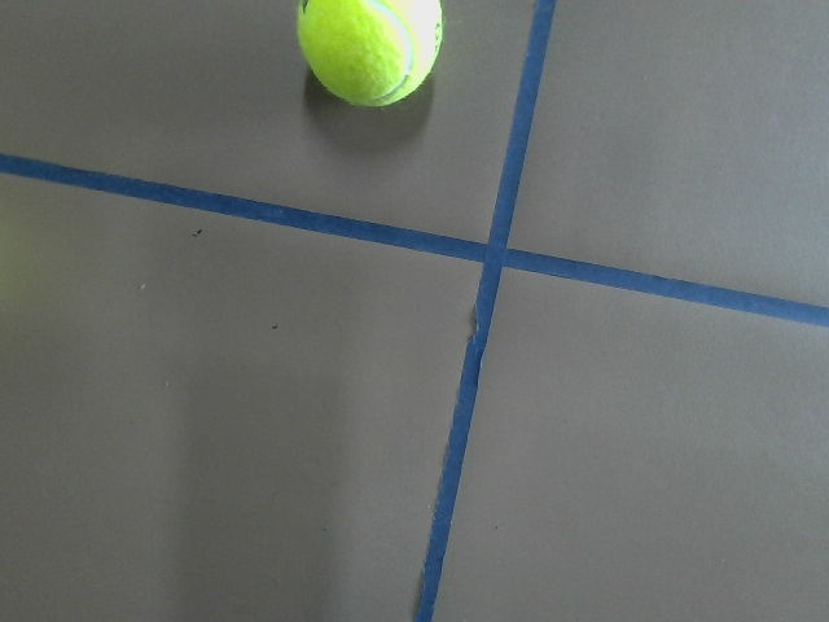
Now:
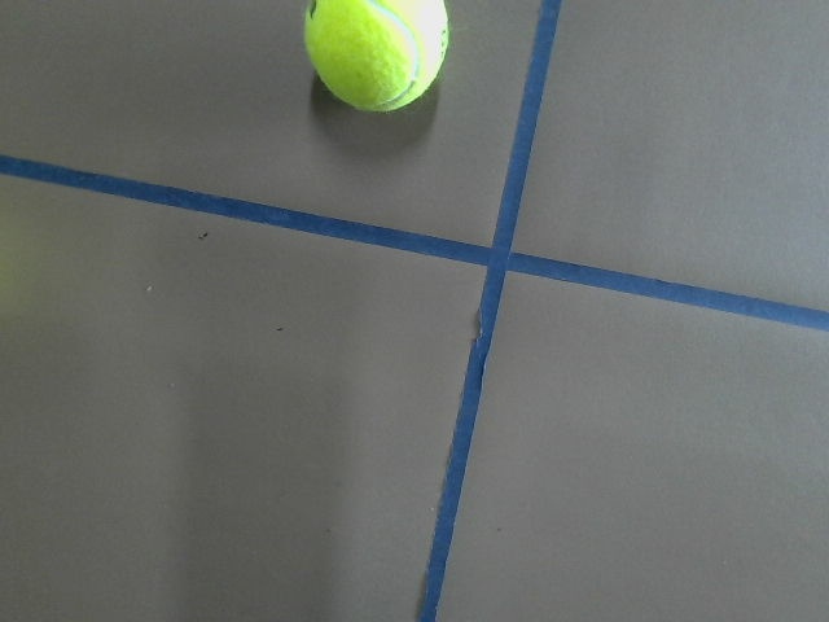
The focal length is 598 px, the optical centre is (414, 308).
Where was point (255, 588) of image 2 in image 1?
[251, 587]
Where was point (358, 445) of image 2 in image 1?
[354, 443]
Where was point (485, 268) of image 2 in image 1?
[481, 265]
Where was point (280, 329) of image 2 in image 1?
[275, 327]
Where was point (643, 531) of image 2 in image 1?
[641, 529]
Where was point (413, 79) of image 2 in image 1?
[407, 73]
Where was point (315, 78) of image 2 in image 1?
[308, 72]
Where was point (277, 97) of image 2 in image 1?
[271, 93]
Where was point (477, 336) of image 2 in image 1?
[473, 333]
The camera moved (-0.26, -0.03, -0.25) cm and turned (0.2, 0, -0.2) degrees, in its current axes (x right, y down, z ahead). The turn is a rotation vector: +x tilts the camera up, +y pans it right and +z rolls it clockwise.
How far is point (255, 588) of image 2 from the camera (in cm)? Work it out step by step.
Same point in image 1: (251, 587)
Lens distortion: small
Corrected for the turn = (251, 587) rotated by (-0.2, 0, 0.2) degrees = (250, 589)
Disparity in x = 250 - 255 = -5 px, too small to triangulate
Estimated depth: about 34.1 cm
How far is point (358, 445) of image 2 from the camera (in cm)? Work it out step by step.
Same point in image 1: (354, 443)
Lens distortion: small
Corrected for the turn = (354, 443) rotated by (-0.2, 0, 0.2) degrees = (353, 445)
Disparity in x = 353 - 358 = -5 px, too small to triangulate
Estimated depth: about 33.5 cm
